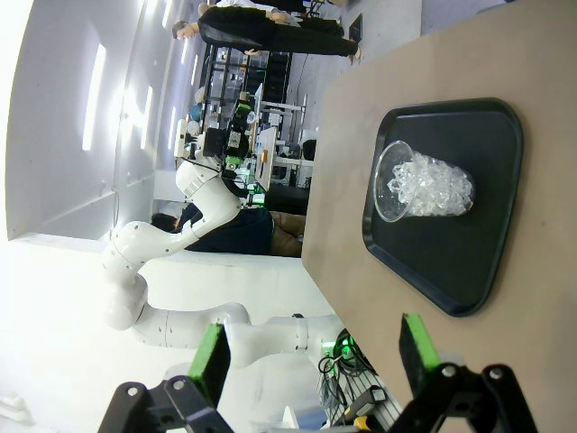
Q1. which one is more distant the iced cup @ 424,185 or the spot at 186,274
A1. I'd go with the spot at 186,274.

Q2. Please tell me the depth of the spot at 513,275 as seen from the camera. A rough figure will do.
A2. Close to 29 cm.

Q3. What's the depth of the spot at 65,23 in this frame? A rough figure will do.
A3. Roughly 189 cm from the viewpoint.

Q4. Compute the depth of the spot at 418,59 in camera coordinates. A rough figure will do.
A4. 49 cm, roughly.

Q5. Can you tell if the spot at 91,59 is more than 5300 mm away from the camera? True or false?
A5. False

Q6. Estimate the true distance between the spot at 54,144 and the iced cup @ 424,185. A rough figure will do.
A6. It comes to 286 cm.

